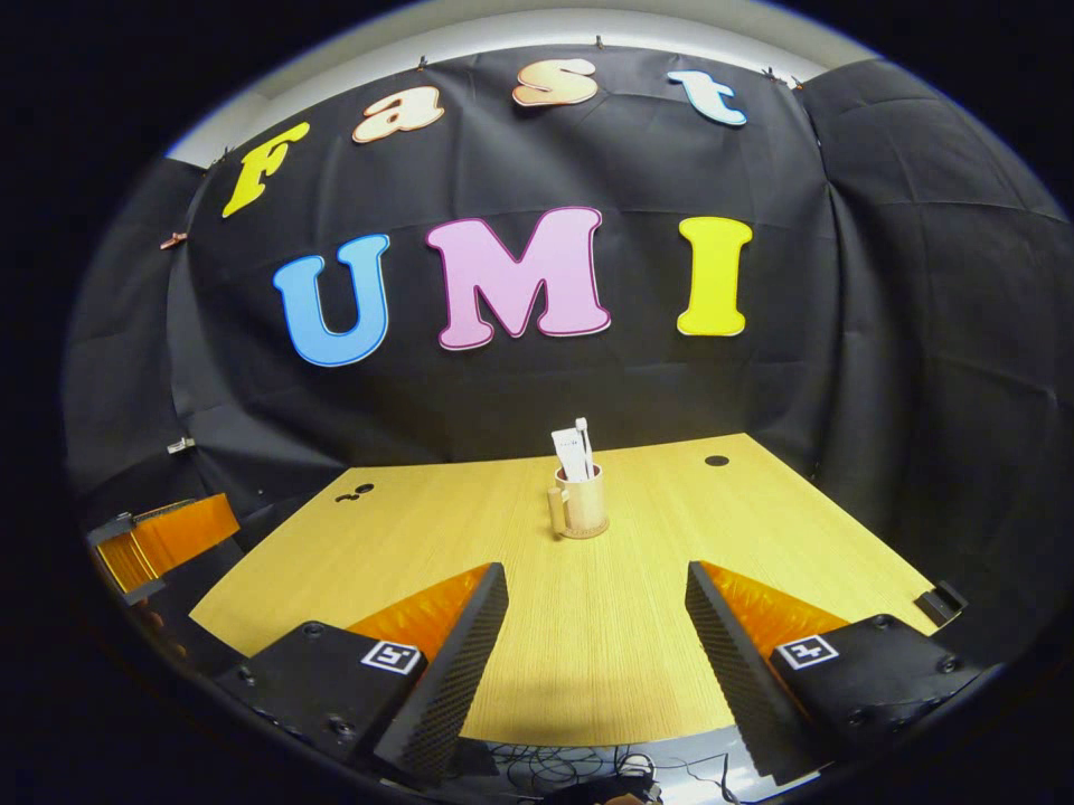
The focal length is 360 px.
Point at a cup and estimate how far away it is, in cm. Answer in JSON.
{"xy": [575, 499], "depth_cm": 54.0}
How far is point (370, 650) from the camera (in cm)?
6.0
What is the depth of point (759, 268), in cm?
70.4
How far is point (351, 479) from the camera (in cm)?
79.6
